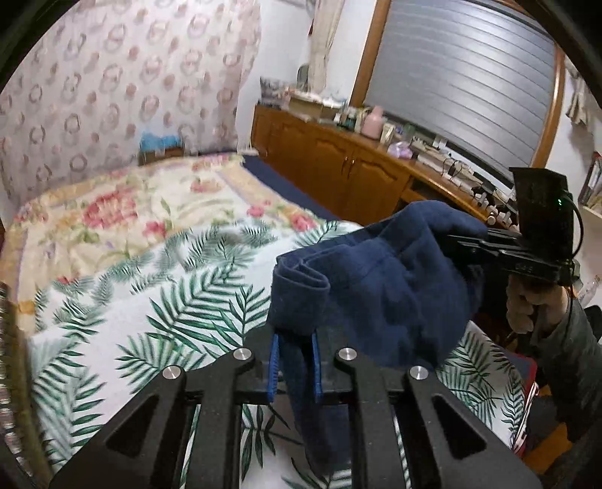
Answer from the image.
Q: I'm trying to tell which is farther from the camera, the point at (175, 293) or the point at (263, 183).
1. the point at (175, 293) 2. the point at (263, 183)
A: 2
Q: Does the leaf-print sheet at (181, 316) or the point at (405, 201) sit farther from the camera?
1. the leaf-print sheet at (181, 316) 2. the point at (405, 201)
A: 2
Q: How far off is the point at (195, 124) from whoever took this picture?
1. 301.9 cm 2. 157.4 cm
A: 2
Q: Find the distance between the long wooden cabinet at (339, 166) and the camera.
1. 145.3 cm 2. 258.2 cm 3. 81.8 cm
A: 1
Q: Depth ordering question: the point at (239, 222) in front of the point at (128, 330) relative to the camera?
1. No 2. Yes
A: 1
